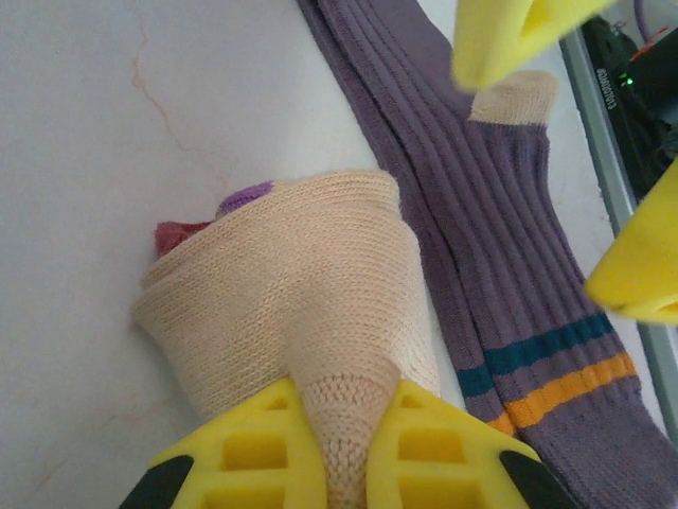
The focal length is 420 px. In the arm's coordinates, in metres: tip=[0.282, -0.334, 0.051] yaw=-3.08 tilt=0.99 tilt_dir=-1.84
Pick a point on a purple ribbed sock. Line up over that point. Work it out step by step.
Purple ribbed sock: at (509, 244)
Where the gripper would land: (346, 409)
Offset right in the picture ~ 0.092 m
Offset up in the picture ~ 0.074 m
Picture right, in the arm's axes = (cos(yaw), sin(yaw)) = (cos(-3.08), sin(-3.08)) = (-0.998, -0.062)
Picture up, in the arm's axes = (-sin(yaw), cos(yaw)) = (0.062, -0.998)
Move = offset right * picture right + offset up * picture up = 0.092 * (-0.998, -0.062) + 0.074 * (0.062, -0.998) = (-0.087, -0.080) m
Target = tip + move = (0.282, -0.334) + (-0.087, -0.080) = (0.195, -0.414) m
Distance to move = sqrt((-0.087)**2 + (-0.080)**2) = 0.118 m
Lined up before moving (within 0.02 m)? 0.118 >= 0.02, so no
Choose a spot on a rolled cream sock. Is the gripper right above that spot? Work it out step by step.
Rolled cream sock: at (286, 297)
Where the gripper would land: (346, 409)
Offset right in the picture ~ -0.019 m
Offset up in the picture ~ 0.020 m
Picture right, in the arm's axes = (cos(yaw), sin(yaw)) = (cos(-3.08), sin(-3.08)) = (-0.998, -0.062)
Picture up, in the arm's axes = (-sin(yaw), cos(yaw)) = (0.062, -0.998)
Move = offset right * picture right + offset up * picture up = -0.019 * (-0.998, -0.062) + 0.020 * (0.062, -0.998) = (0.020, -0.019) m
Target = tip + move = (0.282, -0.334) + (0.020, -0.019) = (0.302, -0.353) m
Distance to move = sqrt(0.020**2 + (-0.019)**2) = 0.028 m
Lined up (within 0.02 m)? 0.028 >= 0.02, so no
